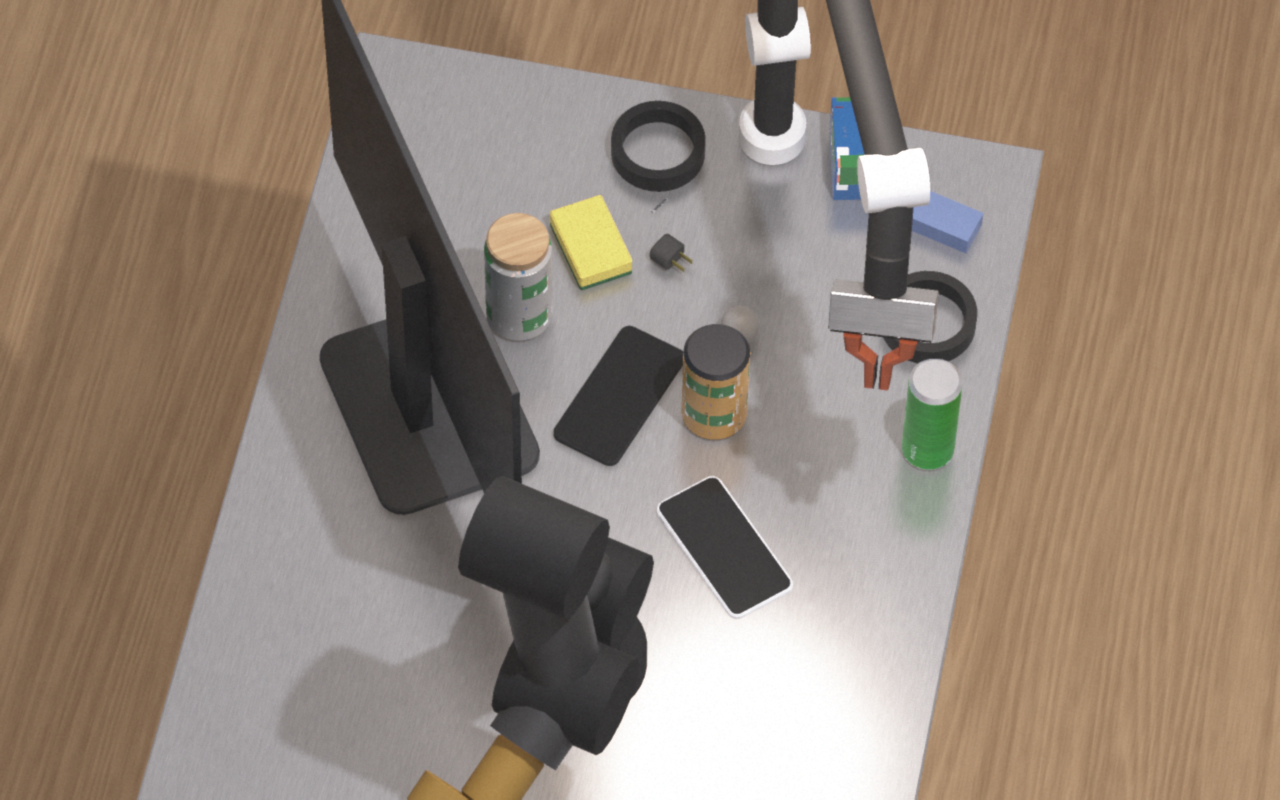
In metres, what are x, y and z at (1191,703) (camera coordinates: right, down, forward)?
(0.655, 0.361, 5.842)

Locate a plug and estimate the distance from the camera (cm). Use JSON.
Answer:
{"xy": [668, 252], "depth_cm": 502.8}

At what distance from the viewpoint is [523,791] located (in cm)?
452.7

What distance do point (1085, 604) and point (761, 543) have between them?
1.13 meters

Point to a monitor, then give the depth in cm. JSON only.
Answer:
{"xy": [434, 333], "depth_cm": 476.1}

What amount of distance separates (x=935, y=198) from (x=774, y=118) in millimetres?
185

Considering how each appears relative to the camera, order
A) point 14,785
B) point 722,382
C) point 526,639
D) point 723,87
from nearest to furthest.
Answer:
point 526,639 < point 722,382 < point 14,785 < point 723,87

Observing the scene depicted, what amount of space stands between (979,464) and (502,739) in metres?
0.66

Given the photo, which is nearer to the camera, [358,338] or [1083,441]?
[358,338]

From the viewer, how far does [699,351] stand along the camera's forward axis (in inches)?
190.94

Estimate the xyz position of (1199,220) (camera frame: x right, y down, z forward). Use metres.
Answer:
(0.705, -0.226, 6.199)

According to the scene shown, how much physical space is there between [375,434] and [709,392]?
0.34 meters

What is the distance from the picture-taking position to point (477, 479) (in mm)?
4902

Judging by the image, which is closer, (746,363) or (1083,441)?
(746,363)

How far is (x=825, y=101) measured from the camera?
6.29 meters

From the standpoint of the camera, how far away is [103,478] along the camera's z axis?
19.651ft

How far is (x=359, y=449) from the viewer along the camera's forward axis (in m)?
4.92

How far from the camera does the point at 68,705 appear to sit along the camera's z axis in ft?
19.12

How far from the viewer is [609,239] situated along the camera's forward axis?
16.509 ft
